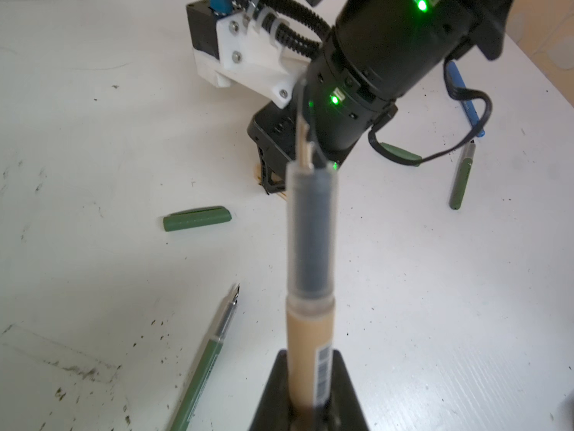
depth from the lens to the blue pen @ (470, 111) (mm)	367
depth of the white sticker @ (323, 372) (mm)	63
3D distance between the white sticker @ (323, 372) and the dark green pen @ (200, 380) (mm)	175
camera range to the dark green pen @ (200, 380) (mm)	201
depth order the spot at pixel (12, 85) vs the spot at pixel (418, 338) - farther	spot at pixel (12, 85)
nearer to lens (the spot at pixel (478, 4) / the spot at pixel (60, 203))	spot at pixel (478, 4)
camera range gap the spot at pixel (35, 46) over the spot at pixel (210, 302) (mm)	82
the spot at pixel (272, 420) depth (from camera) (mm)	63
